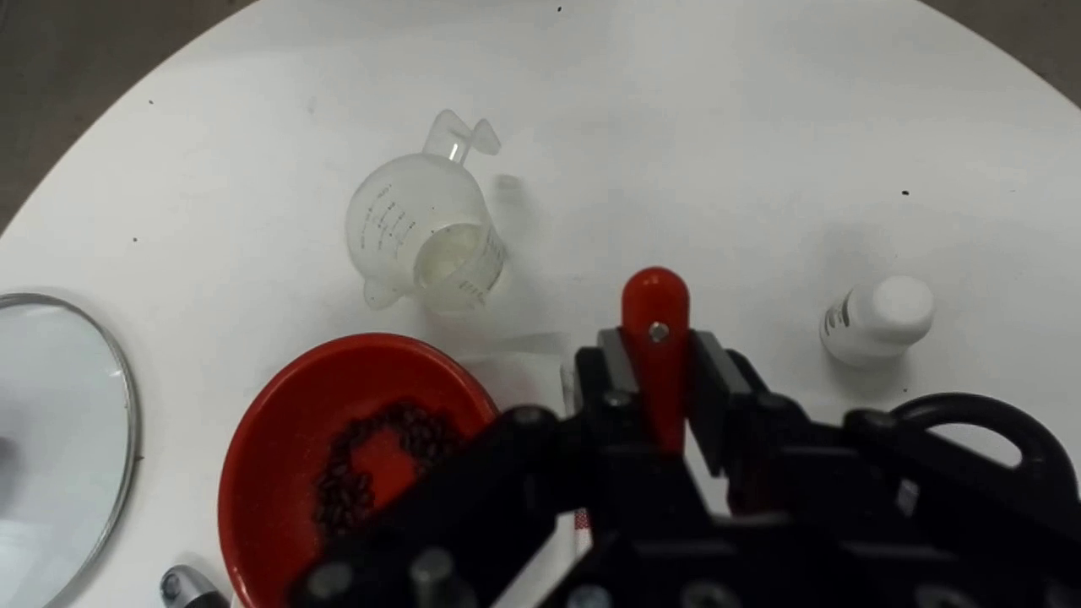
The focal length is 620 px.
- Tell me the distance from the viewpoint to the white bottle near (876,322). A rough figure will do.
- 0.31 m.
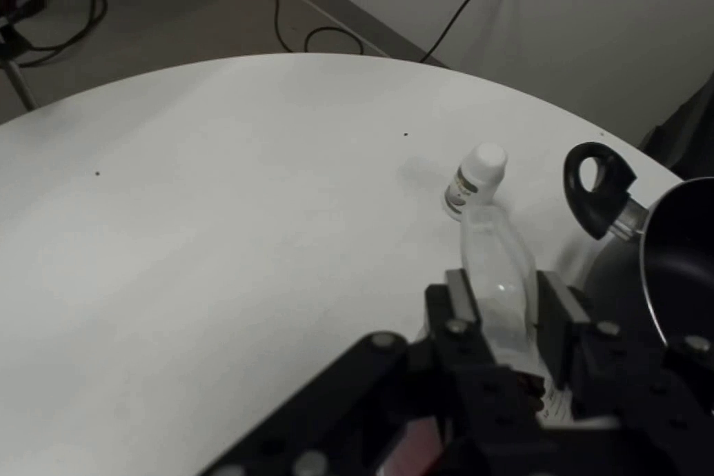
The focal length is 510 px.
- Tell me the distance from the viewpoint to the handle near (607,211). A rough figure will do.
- 0.36 m.
